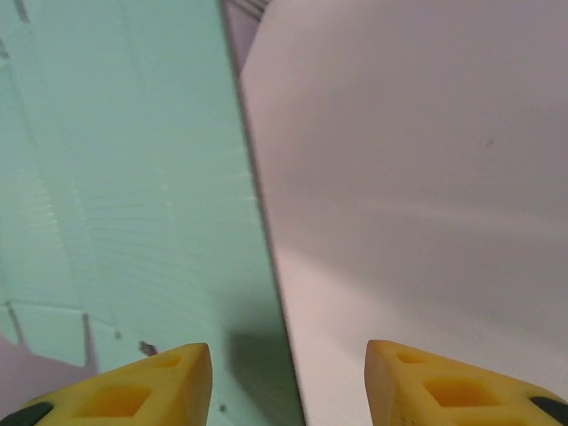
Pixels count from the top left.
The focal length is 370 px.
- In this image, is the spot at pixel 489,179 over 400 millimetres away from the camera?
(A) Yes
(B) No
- (B) No
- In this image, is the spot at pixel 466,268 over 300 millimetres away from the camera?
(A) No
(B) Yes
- (A) No
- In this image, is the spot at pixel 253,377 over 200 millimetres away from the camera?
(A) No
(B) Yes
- (A) No
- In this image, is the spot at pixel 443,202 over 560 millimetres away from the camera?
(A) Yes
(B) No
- (B) No
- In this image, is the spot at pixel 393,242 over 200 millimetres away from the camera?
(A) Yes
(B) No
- (A) Yes
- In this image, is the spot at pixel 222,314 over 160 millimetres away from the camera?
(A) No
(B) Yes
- (A) No
